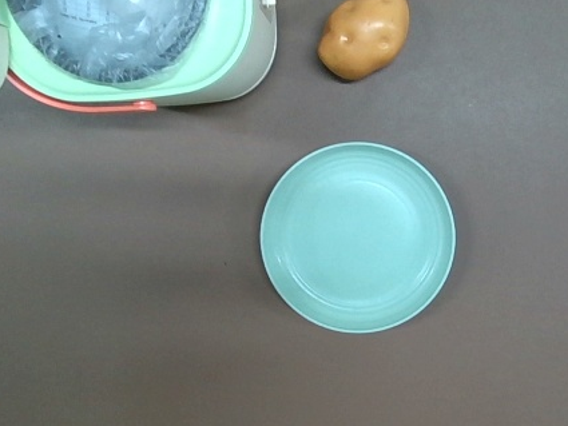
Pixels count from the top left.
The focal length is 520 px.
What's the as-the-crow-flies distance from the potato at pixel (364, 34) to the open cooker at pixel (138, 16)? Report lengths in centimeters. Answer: Looks like 19.0 centimeters.
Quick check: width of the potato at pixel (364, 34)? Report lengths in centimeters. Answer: Just about 9.1 centimeters.
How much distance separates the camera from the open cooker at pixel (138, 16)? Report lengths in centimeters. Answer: The depth is 34.7 centimeters.
